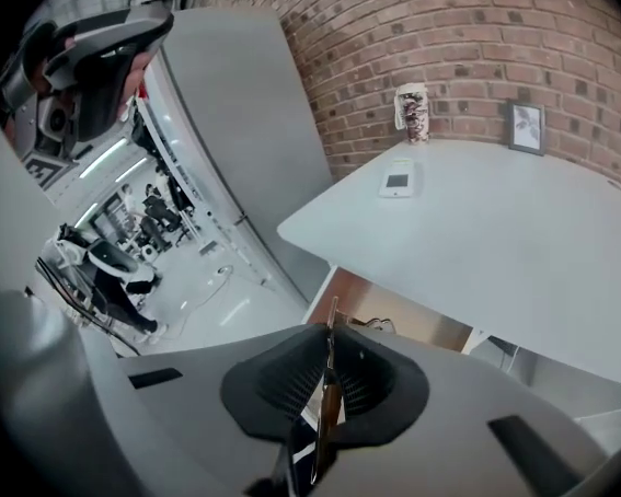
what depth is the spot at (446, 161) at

I'd say 26.1 centimeters.

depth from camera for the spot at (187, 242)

Estimated at 275.6 centimeters.

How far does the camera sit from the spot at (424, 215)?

I'd say 17.5 centimeters.

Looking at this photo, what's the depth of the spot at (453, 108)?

29.1 centimeters or so.

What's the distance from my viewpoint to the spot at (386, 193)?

Close to 22.0 centimeters.

